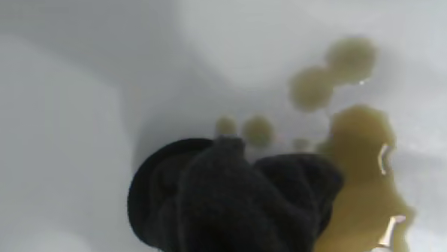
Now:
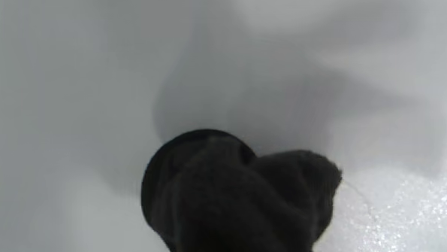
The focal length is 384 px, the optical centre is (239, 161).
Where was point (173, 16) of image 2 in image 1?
out of view
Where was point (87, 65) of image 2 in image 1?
out of view
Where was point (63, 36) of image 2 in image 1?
out of view
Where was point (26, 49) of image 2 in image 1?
out of view
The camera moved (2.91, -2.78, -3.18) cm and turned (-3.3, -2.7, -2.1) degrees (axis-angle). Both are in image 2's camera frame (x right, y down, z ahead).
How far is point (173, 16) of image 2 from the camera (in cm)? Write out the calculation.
Match in image 1: out of view, so can't triangulate
Depth by eye ≈ 13.8 cm
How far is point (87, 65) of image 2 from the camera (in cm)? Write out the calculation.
Match in image 1: out of view, so can't triangulate
Depth by eye ≈ 14.8 cm
